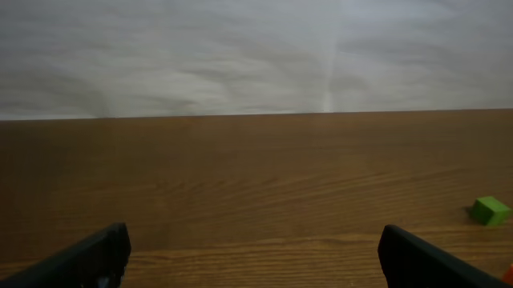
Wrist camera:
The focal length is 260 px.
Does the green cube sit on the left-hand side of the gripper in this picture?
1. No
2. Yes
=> 1
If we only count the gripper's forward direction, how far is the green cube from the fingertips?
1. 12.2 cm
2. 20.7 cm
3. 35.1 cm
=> 2
